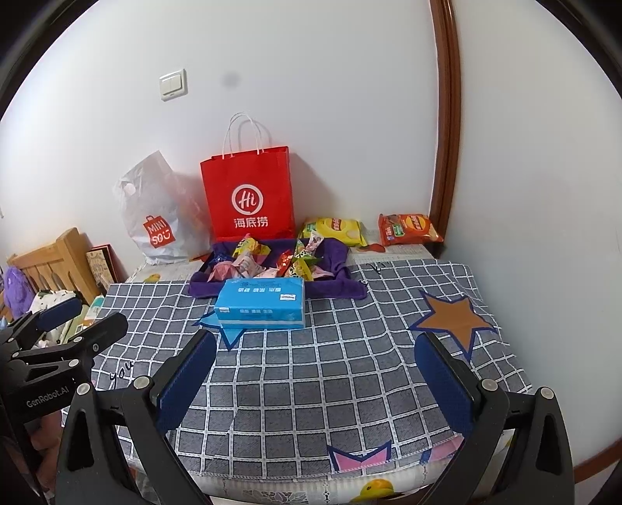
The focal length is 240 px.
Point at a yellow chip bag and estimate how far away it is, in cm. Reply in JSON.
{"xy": [346, 230], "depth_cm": 66.9}
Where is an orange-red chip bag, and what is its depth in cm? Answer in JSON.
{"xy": [398, 228], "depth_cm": 67.2}
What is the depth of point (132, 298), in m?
0.464
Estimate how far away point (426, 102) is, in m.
0.532
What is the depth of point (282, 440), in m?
0.238
